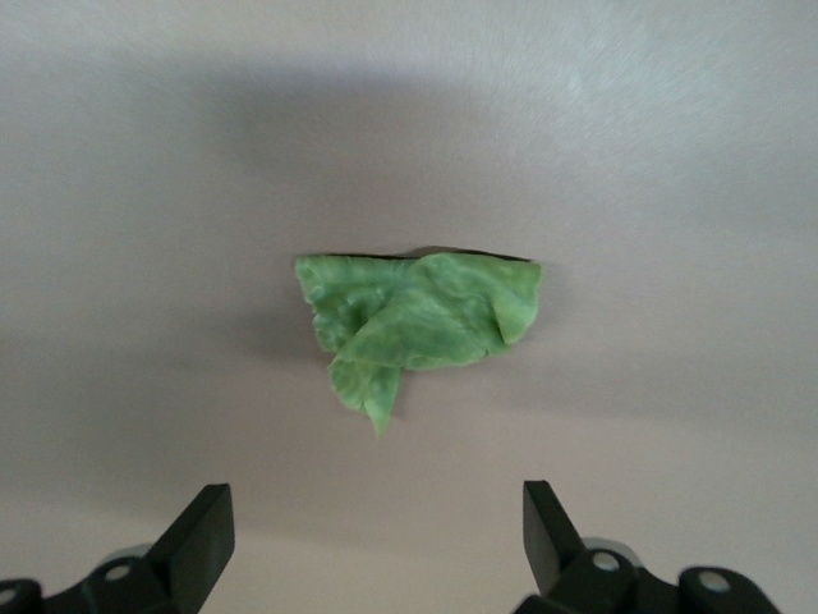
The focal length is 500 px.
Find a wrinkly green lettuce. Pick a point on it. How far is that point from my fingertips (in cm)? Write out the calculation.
Where the fingertips would meet: pixel (379, 489), depth ≈ 16.4 cm
Wrinkly green lettuce: pixel (439, 310), depth ≈ 21.9 cm
Forward = object depth - fingertip depth = 21.9 - 16.4 = 5.5 cm
Right of the fingertips ≈ 2.3 cm
Down from the fingertips ≈ -5.9 cm
Straight-line distance = sqrt(forward^2 + right^2 + down^2) = sqrt(5.5^2 + 2.3^2 + (-5.9)^2) = 8.4 cm
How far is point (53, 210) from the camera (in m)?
0.229
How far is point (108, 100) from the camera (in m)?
0.208
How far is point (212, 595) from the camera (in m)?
0.323
